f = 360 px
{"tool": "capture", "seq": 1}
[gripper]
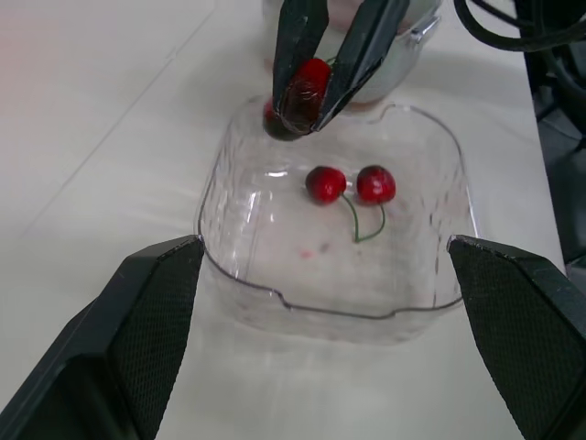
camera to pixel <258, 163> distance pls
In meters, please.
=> Roughly 0.293 m.
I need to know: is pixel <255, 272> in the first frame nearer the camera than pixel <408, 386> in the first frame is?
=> Nope.
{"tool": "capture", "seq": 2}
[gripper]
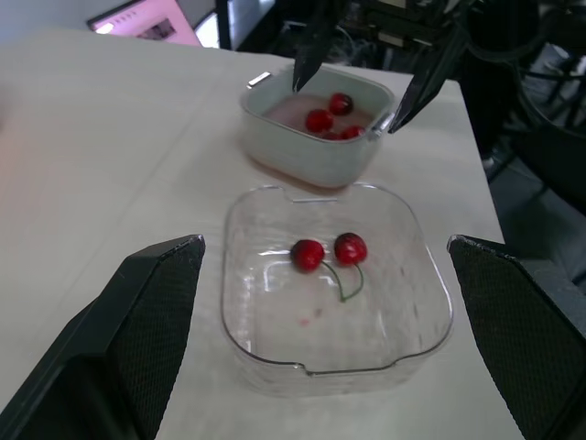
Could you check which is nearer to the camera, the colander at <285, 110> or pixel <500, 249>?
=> Pixel <500, 249>.
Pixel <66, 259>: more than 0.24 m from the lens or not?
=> Yep.
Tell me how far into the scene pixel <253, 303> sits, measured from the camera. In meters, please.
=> Roughly 0.303 m.
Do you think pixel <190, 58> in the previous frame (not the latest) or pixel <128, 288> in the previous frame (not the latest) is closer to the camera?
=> Pixel <128, 288> in the previous frame (not the latest).
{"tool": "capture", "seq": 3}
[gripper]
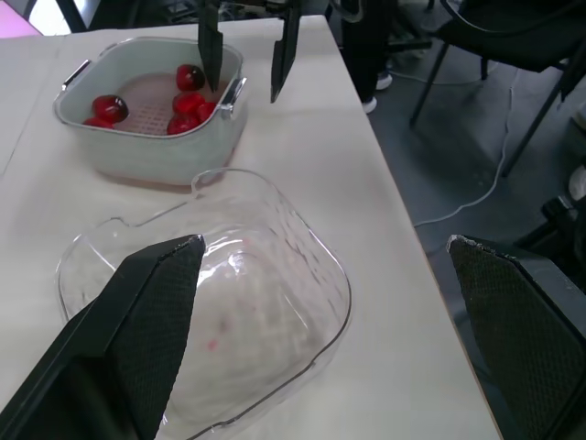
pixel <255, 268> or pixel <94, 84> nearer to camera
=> Pixel <255, 268>.
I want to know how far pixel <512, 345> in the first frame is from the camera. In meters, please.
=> Roughly 0.073 m.
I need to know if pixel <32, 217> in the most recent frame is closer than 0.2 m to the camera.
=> Nope.
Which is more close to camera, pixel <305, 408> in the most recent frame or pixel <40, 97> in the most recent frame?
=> Pixel <305, 408> in the most recent frame.
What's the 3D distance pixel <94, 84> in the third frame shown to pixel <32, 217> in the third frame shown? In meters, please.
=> Roughly 0.140 m.
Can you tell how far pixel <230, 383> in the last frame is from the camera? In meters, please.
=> Roughly 0.245 m.
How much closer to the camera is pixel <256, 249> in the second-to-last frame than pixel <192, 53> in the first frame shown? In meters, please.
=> 0.061 m.
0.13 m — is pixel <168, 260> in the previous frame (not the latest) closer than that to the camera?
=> Yep.
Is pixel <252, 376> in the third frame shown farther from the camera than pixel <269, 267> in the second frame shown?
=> Nope.
